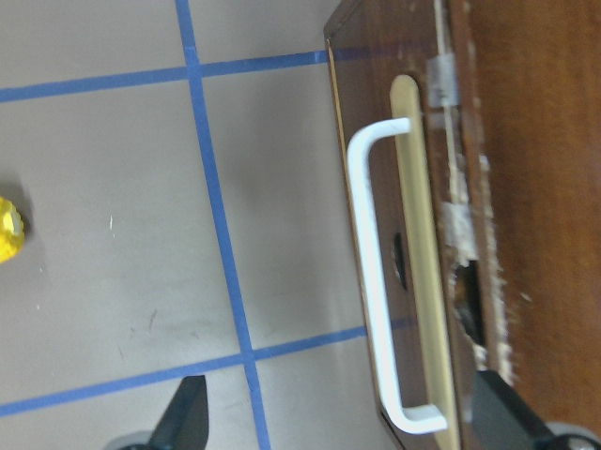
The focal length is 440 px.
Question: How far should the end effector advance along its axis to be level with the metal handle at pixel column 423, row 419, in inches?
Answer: About 2.7 in, forward only.

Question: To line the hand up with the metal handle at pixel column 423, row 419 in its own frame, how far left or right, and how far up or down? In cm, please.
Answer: The gripper should go 5.1 cm right and 5.4 cm down.

